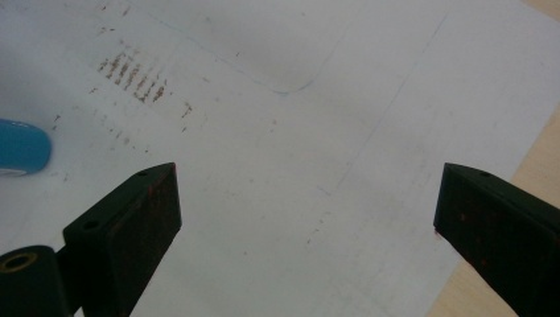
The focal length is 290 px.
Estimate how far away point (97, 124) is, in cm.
29.4
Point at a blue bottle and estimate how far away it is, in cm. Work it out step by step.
Position in the image: (24, 140)
Opposite edges: (25, 124), (25, 173)
Size in pixels = 173 - 124 = 49 px
Actual size ≈ 4.8 cm
Distance = focal length × actual size / size in pixels = 290 × 4.8 / 49 = 28.4 cm
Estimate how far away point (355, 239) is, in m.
0.27
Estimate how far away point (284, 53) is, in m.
0.29
